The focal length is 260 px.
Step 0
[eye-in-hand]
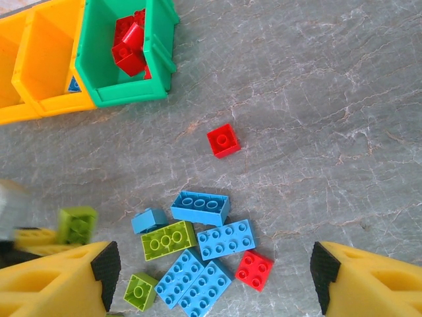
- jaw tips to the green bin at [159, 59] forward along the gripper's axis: 11.8 inches
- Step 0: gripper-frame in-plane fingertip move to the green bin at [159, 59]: 2.9 inches to the left, 1.5 inches up
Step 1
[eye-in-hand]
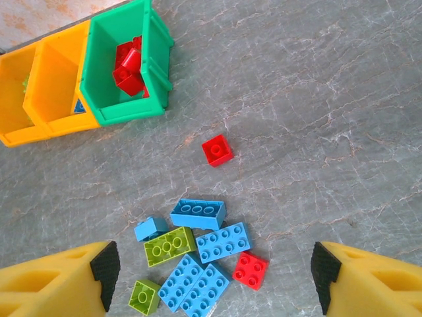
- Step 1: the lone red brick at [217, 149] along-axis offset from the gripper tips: 9.8 inches
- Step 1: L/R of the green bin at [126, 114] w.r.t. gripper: left
